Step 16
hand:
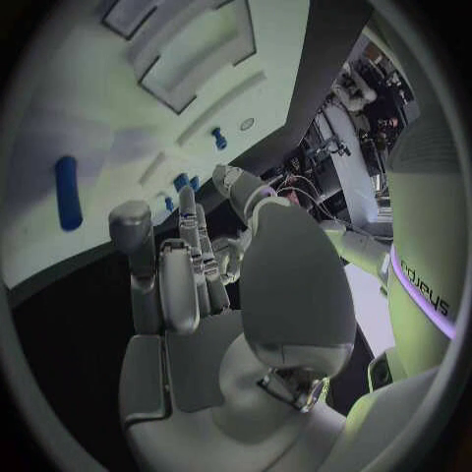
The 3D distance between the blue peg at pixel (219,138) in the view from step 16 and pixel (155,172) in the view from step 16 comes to 8.9 centimeters.
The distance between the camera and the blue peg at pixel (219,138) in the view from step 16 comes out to 13.9 centimeters.
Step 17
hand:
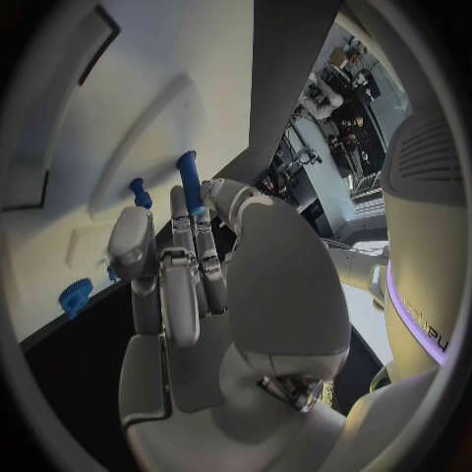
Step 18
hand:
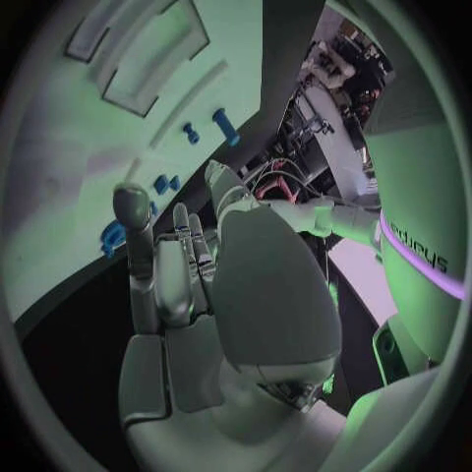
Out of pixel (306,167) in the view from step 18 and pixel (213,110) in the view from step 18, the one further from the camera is pixel (306,167) in the view from step 18.
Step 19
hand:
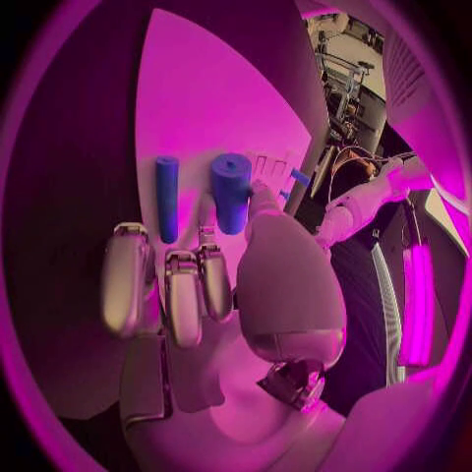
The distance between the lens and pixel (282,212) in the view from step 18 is 42.4 centimeters.
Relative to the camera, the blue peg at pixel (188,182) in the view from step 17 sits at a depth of 10.5 centimeters.
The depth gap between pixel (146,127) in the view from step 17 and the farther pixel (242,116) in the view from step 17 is 6.7 centimeters.
